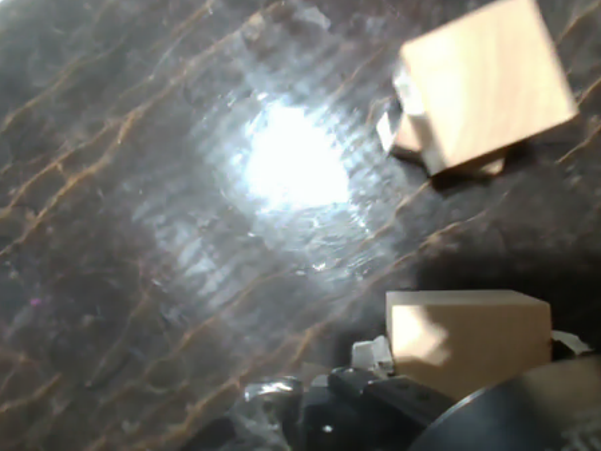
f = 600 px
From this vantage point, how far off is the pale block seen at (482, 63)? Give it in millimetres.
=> 216 mm
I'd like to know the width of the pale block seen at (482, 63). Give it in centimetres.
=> 5.0 cm
